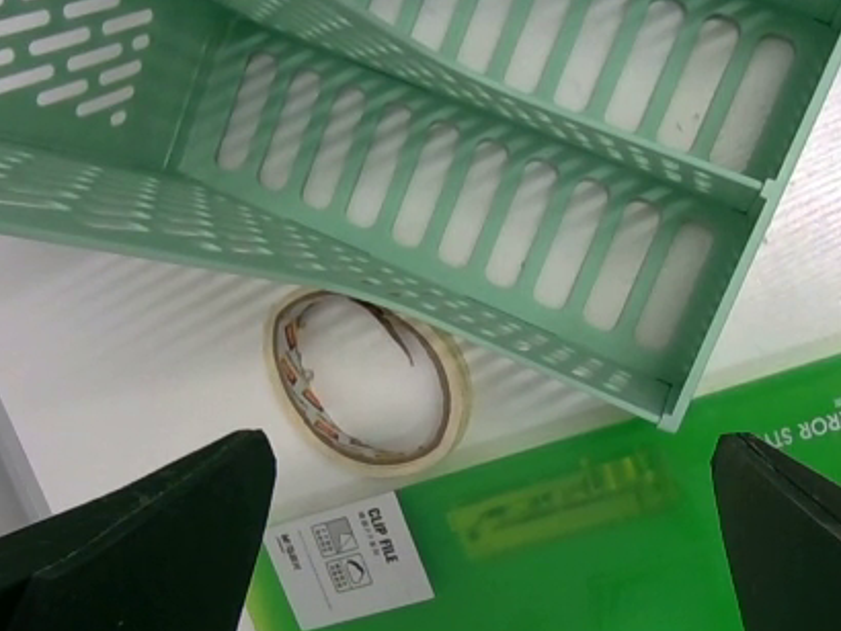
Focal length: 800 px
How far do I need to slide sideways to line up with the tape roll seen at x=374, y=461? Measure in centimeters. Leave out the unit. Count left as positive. 6.2
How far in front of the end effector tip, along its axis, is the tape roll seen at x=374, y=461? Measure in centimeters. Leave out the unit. 11.3
